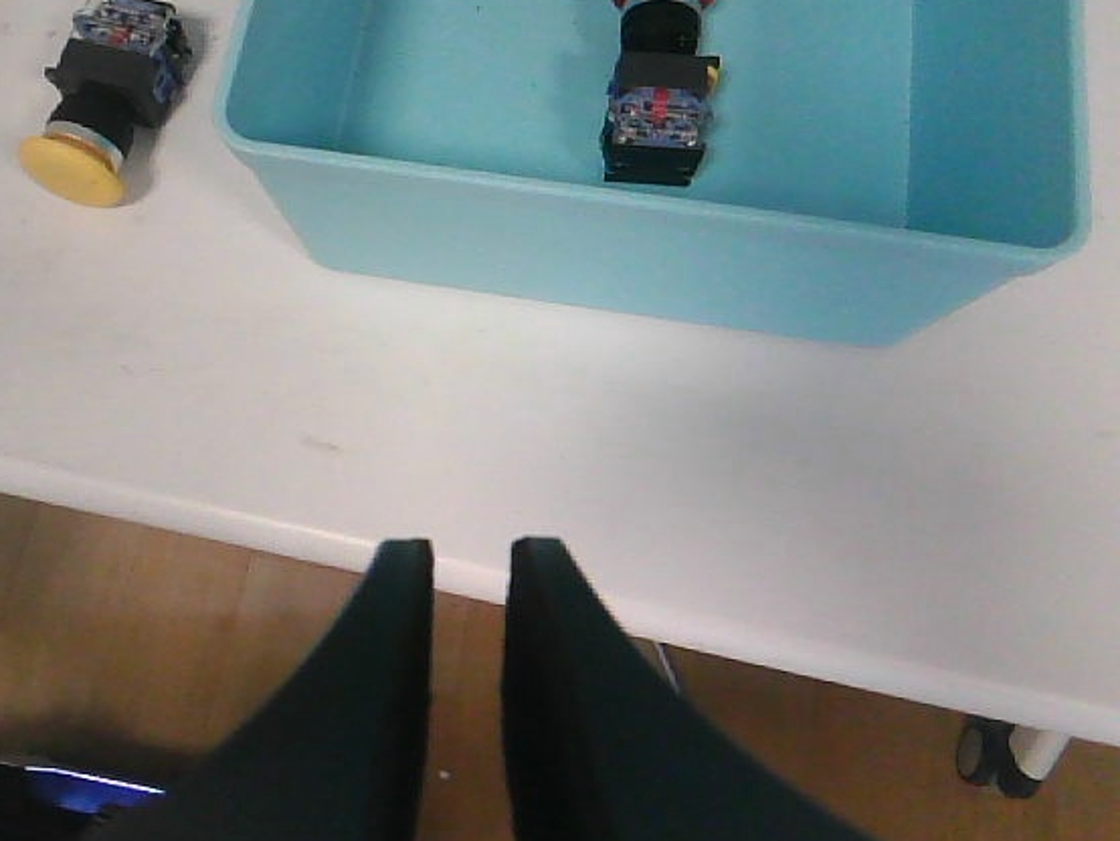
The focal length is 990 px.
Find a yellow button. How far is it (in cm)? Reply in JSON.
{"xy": [65, 166], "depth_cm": 36.2}
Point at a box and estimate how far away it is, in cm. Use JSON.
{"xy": [413, 100], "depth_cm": 39.8}
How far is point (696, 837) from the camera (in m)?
0.060
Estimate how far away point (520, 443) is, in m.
0.357
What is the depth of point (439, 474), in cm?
35.4
